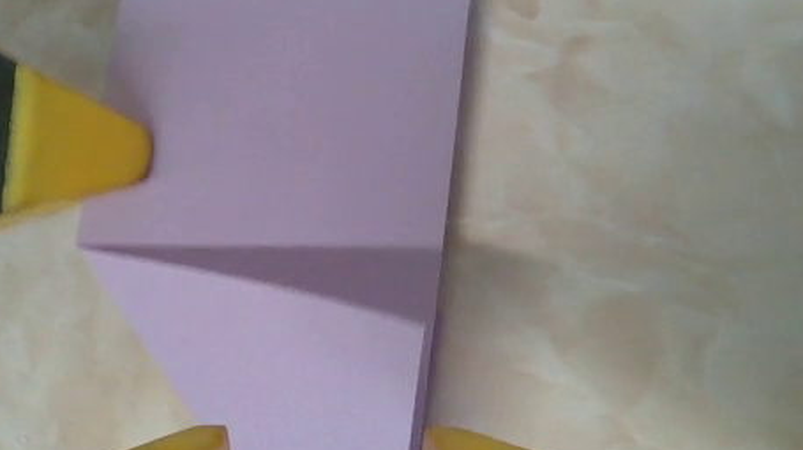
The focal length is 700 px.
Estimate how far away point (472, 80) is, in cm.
20.2
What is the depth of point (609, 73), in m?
0.18
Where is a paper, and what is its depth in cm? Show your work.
Position in the image: (290, 59)
Endpoints: (81, 240), (437, 280)
Size in pixels = sqrt((437 - 81)**2 + (280 - 240)**2) = 358 px
Physical size ~ 9.8 cm
Depth = focal length * physical size / size in pixels = 700 * 9.8 / 358 = 19.2 cm
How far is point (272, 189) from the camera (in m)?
0.19
